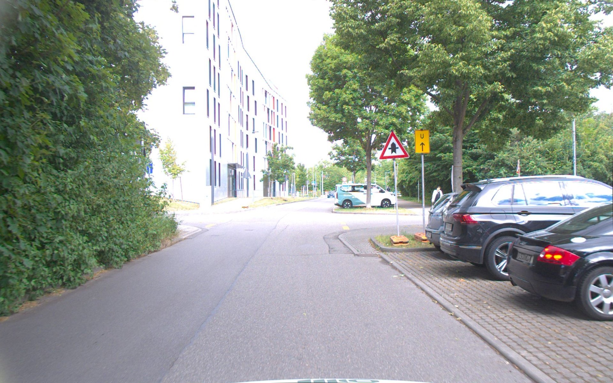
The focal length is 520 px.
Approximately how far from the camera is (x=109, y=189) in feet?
28.7

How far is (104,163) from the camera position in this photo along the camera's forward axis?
29.8 ft

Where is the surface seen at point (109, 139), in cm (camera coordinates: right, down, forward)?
(-388, -89, 987)

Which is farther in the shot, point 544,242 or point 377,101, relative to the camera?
point 377,101

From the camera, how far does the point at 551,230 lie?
6.80 metres

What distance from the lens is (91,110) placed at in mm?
8175

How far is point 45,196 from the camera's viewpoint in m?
6.85

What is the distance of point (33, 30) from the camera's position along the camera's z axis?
5.18 m

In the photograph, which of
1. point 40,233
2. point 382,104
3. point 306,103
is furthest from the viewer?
point 306,103

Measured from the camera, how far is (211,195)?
41166mm

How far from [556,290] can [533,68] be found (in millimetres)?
8183

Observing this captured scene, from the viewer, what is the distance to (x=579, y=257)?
19.7 feet

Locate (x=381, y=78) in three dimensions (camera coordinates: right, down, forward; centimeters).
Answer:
(206, -308, 1507)

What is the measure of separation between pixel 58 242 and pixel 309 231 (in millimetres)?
13349

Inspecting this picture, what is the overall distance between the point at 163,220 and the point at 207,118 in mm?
31102

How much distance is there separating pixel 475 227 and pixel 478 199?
49 cm

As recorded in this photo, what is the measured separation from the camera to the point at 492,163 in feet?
117

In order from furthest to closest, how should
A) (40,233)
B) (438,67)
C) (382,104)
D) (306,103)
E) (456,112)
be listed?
(306,103)
(382,104)
(456,112)
(438,67)
(40,233)

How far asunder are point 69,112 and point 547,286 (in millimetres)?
7571

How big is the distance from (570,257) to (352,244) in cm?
897

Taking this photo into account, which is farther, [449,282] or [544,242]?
[449,282]

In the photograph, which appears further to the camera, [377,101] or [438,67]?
[377,101]

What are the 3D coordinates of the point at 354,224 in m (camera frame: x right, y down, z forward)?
(1.93, 1.56, 23.23)
